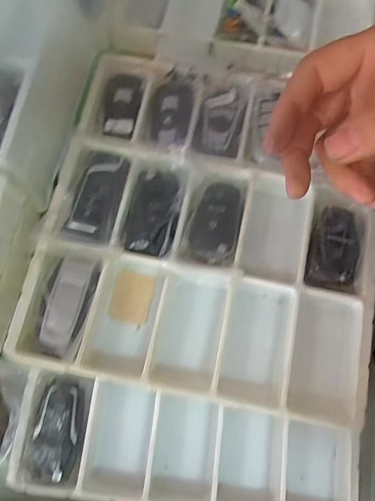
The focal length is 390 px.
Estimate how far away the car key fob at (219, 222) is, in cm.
29.3
